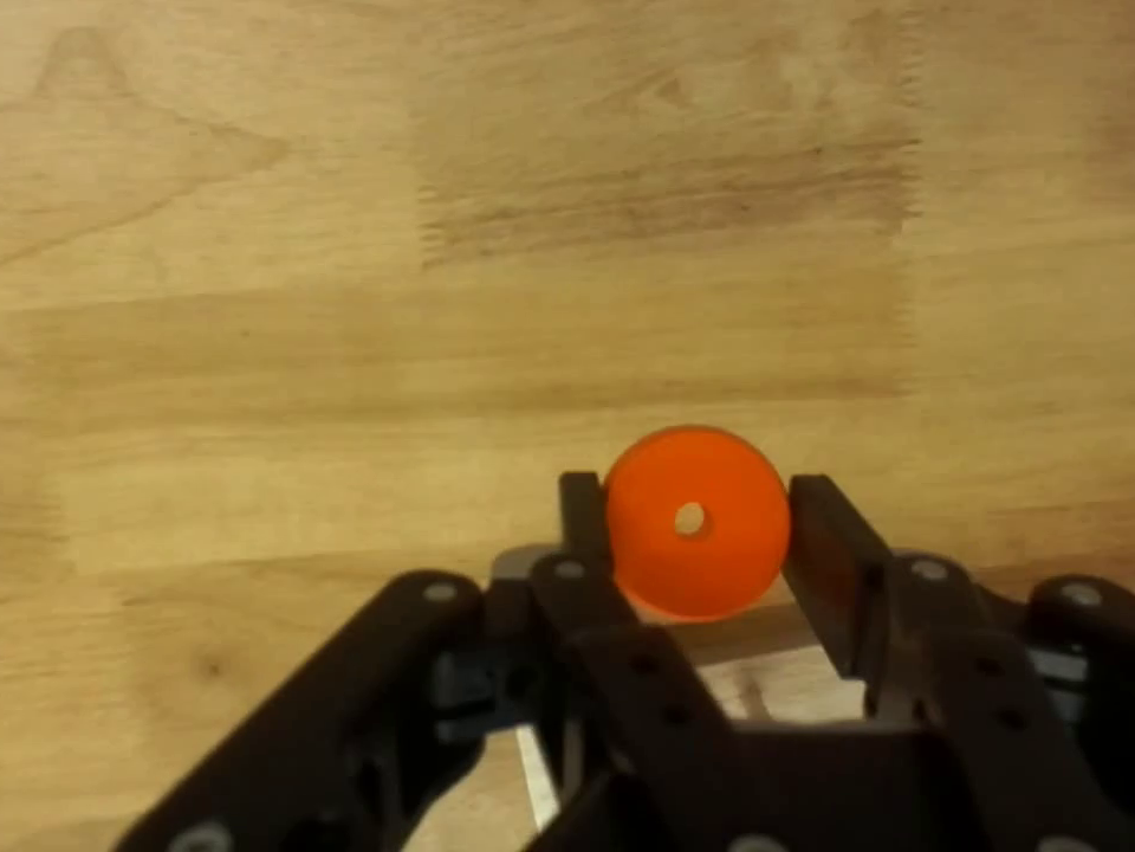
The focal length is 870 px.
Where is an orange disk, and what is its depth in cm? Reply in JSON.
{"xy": [734, 563], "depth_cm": 16.5}
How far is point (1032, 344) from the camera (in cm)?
23.9
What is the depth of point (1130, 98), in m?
0.230
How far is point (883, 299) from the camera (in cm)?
23.7
